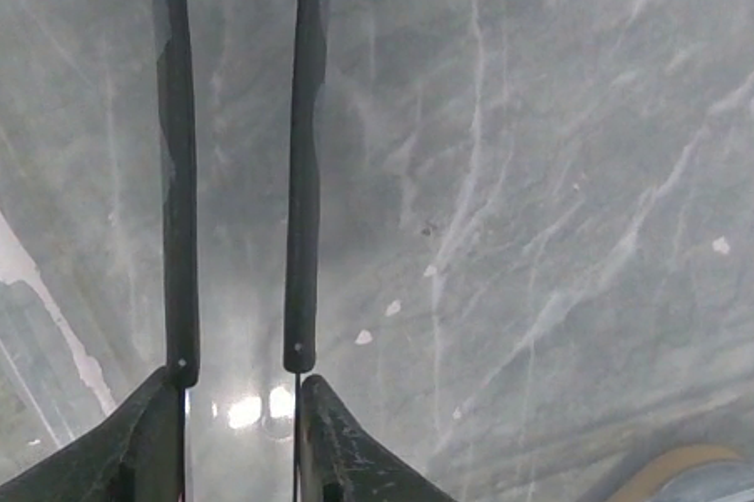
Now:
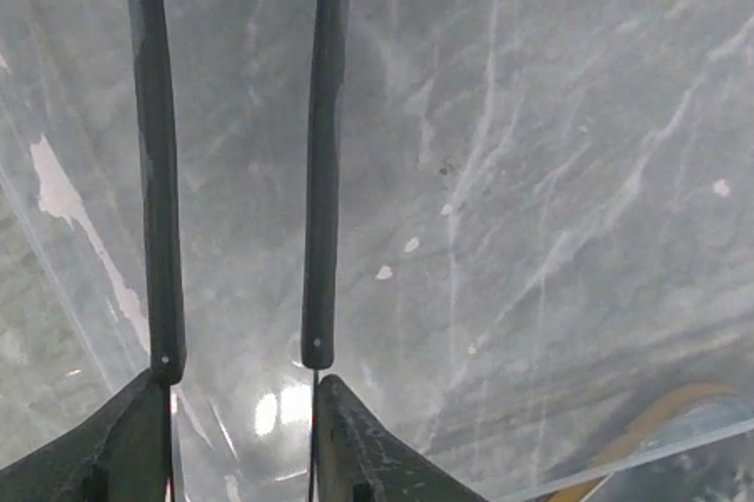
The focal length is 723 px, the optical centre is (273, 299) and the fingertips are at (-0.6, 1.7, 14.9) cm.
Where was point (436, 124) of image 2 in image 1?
[418, 182]
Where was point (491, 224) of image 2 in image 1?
[477, 286]
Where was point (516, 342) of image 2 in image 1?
[503, 405]
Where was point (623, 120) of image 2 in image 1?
[618, 177]
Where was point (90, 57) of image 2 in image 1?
[40, 115]
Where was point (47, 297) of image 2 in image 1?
[1, 367]
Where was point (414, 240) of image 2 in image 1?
[396, 303]
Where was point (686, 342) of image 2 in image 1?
[682, 403]
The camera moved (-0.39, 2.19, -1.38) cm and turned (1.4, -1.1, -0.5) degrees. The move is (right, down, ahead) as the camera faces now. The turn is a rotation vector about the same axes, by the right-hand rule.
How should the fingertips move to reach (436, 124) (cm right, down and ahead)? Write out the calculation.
Same point in image 1: (418, 182)
Lens distortion: small
Corrected for the turn = (418, 182) rotated by (-1.4, 1.1, 0.5) degrees = (433, 201)
Disparity in y = 201 - 124 = 77 px
Pixels from centre = 201 - 299 = -98 px
Depth = (focal length * move down - pixels from centre * move ahead) / disparity = (723 * 2.19 - (-98) * (-1.38)) / 77 = (1583.37 - 135.24) / 77 = 1448.13 / 77 = 18.8 cm
Right of the camera = (x - centre x) * depth / focal length = (436 - 273) * 18.8 / 723 = 4.2 cm
Down from the camera = (y - centre y) * depth / focal length = (124 - 299) * 18.8 / 723 = -4.6 cm
From the fingertips = (right, down, depth) - fingertips = (4.2, -4.6, 18.8) - (-0.6, 1.7, 14.9) = (4.8, -6.3, 3.9) cm
Would the fingertips close on that exact spot? no
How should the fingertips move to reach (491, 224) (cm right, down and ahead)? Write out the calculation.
Same point in image 1: (477, 286)
Lens distortion: small
Corrected for the turn = (477, 286) rotated by (-1.4, 1.1, 0.5) degrees = (492, 305)
Disparity in y = 305 - 224 = 81 px
Pixels from centre = 305 - 299 = 6 px
Depth = (focal length * move down - pixels from centre * move ahead) / disparity = (723 * 2.19 - 6 * (-1.38)) / 81 = (1583.37 - (-8.28)) / 81 = 1591.65 / 81 = 19.7 cm
Right of the camera = (x - centre x) * depth / focal length = (491 - 273) * 19.7 / 723 = 5.9 cm
Down from the camera = (y - centre y) * depth / focal length = (224 - 299) * 19.7 / 723 = -2.0 cm
From the fingertips = (right, down, depth) - fingertips = (5.9, -2.0, 19.7) - (-0.6, 1.7, 14.9) = (6.5, -3.7, 4.8) cm
Would the fingertips close on that exact spot? no
